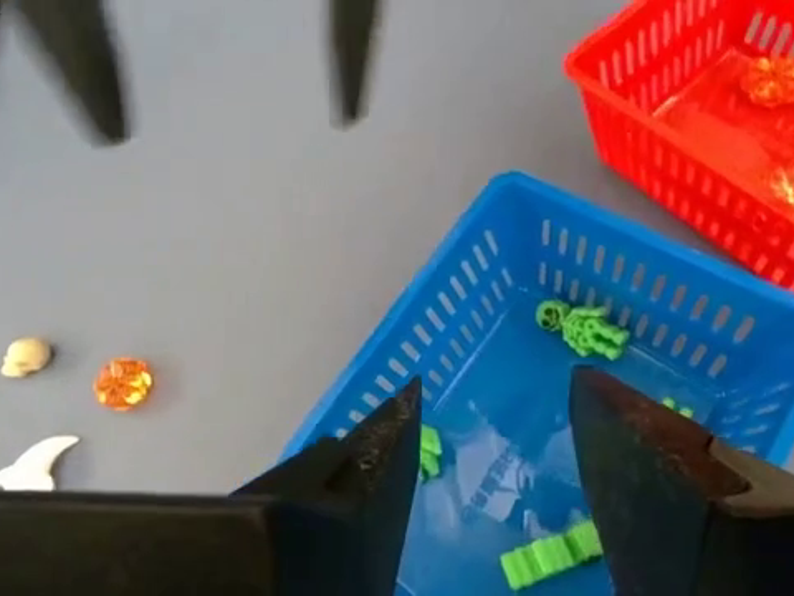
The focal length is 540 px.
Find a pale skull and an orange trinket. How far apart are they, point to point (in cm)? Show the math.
Pale skull: pixel (27, 355), depth ≈ 25.6 cm
Orange trinket: pixel (123, 381), depth ≈ 24.1 cm
Offset across the image ≈ 5.7 cm
Depth offset = 25.6 - 24.1 = 1.5 cm
Straight-line distance = sqrt(offset across the image^2 + depth offset^2) = sqrt(5.7^2 + 1.5^2) = 5.9 cm
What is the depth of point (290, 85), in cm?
31.1
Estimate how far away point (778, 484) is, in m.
0.062
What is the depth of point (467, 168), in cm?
25.9
